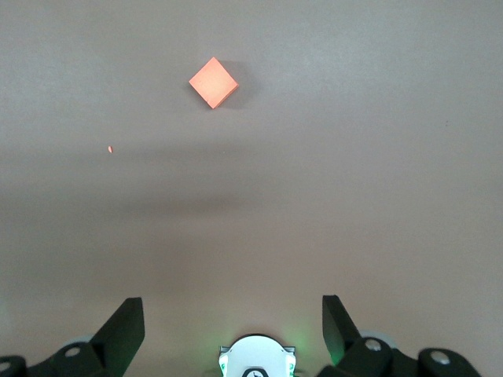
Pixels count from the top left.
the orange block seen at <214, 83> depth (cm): 52.7
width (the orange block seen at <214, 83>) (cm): 6.4
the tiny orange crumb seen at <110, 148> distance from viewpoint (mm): 627
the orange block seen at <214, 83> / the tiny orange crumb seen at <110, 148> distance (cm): 26.8
